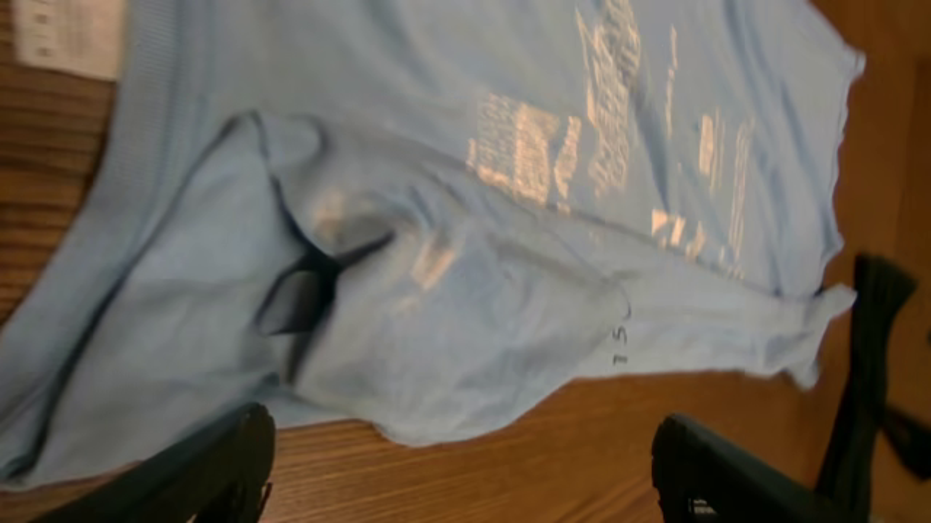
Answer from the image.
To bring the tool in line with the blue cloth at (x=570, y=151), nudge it right.
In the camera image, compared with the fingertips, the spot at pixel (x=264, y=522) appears lower.
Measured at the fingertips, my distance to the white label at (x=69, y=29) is 6.1 inches.
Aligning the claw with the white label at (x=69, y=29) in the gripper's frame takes 4.4 inches left and 2.9 inches up.
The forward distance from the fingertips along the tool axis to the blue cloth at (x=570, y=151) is 7.7 inches.
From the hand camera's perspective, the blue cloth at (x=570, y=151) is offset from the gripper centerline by 0.4 inches up.
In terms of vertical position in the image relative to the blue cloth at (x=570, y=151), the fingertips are further down.
